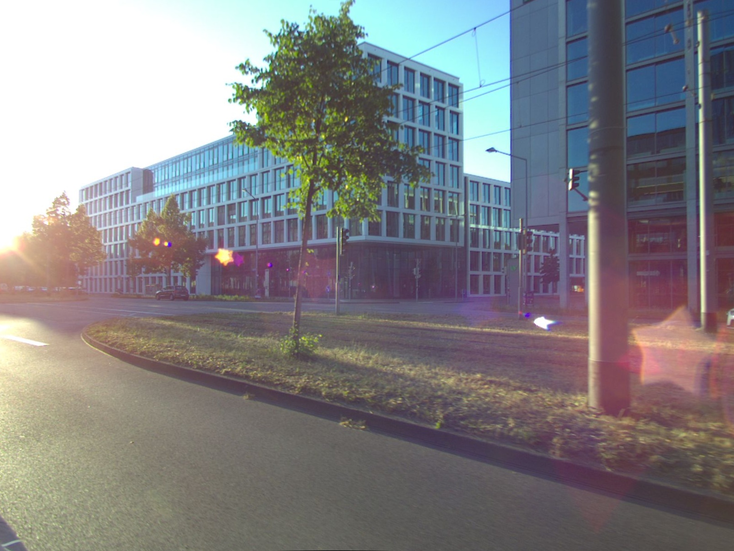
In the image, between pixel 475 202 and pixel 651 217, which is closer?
pixel 651 217

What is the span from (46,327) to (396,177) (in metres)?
13.5

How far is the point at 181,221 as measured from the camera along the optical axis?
53277 millimetres

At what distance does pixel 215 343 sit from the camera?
9.14 meters

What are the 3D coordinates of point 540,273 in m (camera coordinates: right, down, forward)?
(26.15, -0.23, 71.09)

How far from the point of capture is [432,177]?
7.09 meters

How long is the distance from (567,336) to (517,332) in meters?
1.38

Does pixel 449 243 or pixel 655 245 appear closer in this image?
pixel 655 245

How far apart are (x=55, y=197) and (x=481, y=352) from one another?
1971 inches

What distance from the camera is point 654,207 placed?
3422 centimetres

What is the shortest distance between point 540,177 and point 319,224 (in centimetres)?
2629

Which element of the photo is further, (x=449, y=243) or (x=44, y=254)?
(x=449, y=243)

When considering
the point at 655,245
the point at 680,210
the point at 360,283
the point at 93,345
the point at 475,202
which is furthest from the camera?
the point at 475,202

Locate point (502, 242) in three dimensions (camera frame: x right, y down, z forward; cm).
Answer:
(2111, -505, 7344)

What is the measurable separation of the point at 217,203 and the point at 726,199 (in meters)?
59.9

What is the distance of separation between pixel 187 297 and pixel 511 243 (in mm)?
52697

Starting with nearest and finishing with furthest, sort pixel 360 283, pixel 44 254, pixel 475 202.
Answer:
pixel 44 254 < pixel 360 283 < pixel 475 202

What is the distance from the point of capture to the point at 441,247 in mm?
59879

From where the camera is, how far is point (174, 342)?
28.7ft

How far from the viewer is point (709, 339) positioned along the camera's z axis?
1152cm

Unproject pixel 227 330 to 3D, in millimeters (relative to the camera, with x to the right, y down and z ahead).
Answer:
(-3943, 1509, 12692)

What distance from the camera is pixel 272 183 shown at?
6053 cm

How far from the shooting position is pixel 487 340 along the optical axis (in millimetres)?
10831
